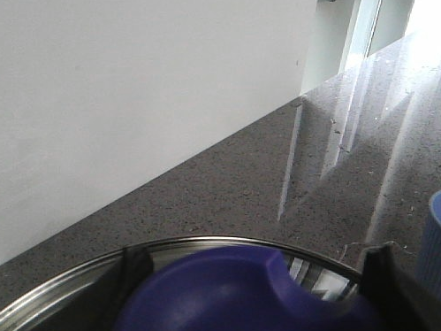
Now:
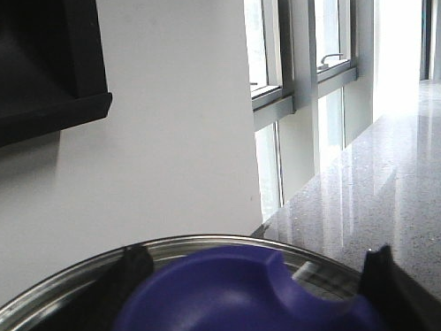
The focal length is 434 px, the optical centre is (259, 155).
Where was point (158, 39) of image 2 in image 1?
out of view
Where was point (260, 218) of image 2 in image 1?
[299, 87]
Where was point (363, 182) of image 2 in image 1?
[410, 80]
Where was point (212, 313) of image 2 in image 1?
moved
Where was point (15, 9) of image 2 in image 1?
out of view
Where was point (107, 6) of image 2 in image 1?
out of view
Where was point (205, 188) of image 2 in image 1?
[261, 27]
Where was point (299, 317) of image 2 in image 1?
moved
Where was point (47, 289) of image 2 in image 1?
moved
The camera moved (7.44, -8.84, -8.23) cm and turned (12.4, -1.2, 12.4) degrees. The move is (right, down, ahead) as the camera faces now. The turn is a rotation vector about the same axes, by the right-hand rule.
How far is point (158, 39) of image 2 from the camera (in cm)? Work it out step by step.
In image 1: out of view, so can't triangulate
Estimated depth ~ 54.7 cm
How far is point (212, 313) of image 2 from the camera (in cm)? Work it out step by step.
In image 1: it moved, so can't triangulate
Estimated depth ~ 10.5 cm
